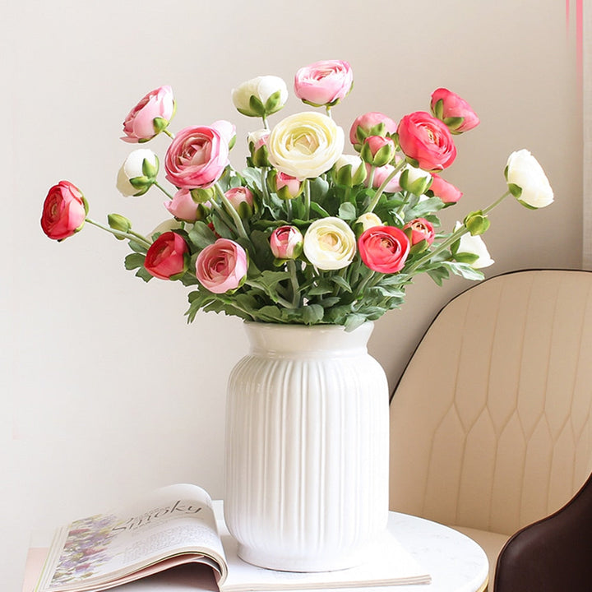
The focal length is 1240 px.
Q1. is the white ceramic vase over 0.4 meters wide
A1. No

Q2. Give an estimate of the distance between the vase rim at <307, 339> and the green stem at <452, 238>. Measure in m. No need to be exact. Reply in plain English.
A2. Straight-line distance, the vase rim at <307, 339> to the green stem at <452, 238>: 0.2 meters.

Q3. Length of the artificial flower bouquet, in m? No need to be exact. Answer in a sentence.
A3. In real life, the artificial flower bouquet is about 0.5 meters long.

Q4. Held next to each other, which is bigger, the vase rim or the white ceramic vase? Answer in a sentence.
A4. Size-wise, of the vase rim and the white ceramic vase, the bigger one is the white ceramic vase.

